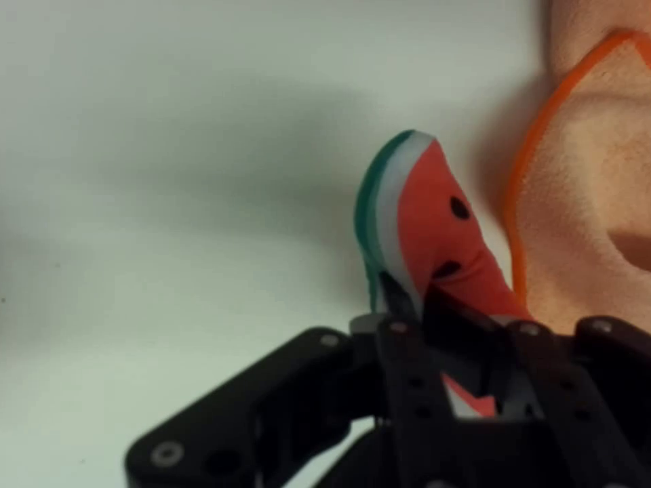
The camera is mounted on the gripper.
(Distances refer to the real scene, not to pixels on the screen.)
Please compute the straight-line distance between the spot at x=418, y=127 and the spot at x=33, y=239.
17 cm

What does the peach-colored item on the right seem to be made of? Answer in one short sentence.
It seems to be made of soft, fuzzy fabric.

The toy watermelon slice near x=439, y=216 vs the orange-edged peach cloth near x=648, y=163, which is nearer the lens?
the toy watermelon slice

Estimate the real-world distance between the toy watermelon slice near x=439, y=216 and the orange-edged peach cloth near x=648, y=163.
12 cm

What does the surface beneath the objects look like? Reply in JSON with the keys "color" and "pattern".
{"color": "white", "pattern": "plain"}

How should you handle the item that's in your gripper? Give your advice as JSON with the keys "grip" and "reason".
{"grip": "gentle but secure", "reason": "it looks soft and could bend or slip if held poorly"}

